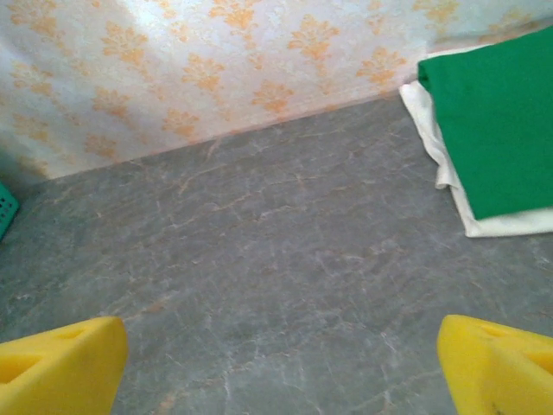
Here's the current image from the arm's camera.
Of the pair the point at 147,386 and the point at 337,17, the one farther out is the point at 337,17.
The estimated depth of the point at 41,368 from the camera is 2.5 inches.
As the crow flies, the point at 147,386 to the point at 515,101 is 17.7 inches.
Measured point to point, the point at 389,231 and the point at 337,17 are 9.5 inches apart.
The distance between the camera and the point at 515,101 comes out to 12.8 inches.
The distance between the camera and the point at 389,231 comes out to 13.1 inches.
